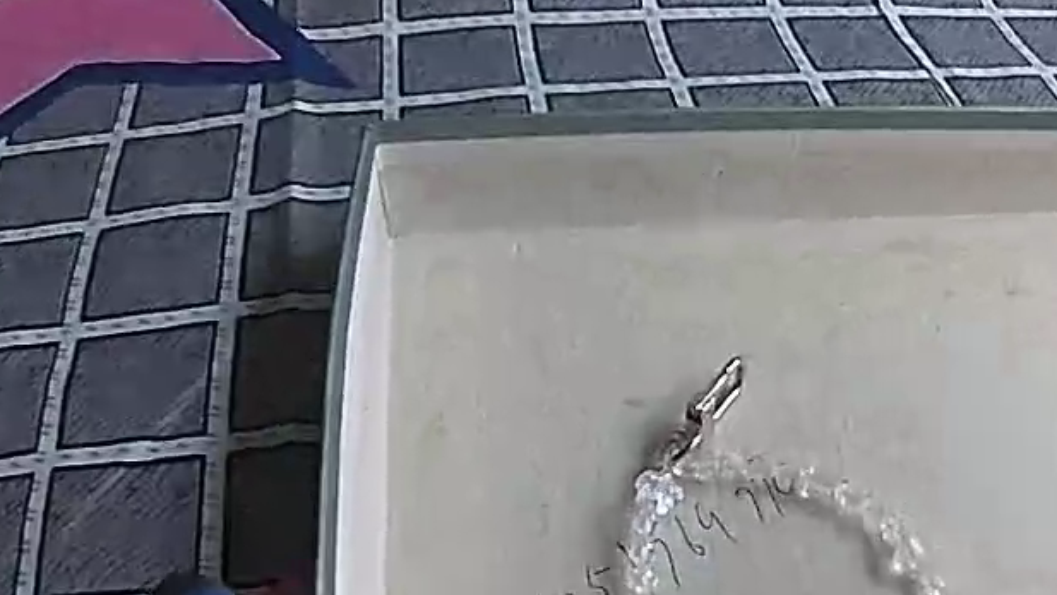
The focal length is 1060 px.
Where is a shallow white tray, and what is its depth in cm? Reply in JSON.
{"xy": [1028, 331], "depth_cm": 25.3}
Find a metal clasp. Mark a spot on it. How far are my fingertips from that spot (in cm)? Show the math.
Where the fingertips would meet: pixel (680, 554), depth ≈ 13.1 cm
Metal clasp: pixel (715, 402), depth ≈ 22.7 cm
Ahead = object depth - fingertip depth = 22.7 - 13.1 = 9.6 cm
Right of the fingertips ≈ 0.7 cm
Down from the fingertips ≈ -0.8 cm
Straight-line distance = √(ahead² + right² + down²) = √(9.6² + 0.7² + (-0.8)²) = 9.7 cm
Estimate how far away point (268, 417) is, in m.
0.219
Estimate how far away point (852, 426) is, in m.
0.228
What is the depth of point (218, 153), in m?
0.280
